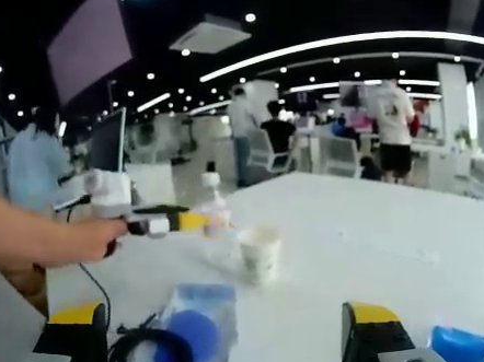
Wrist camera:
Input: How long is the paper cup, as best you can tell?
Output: roughly 10 centimetres
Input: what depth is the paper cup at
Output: roughly 37 centimetres
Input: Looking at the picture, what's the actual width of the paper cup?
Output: roughly 6 centimetres
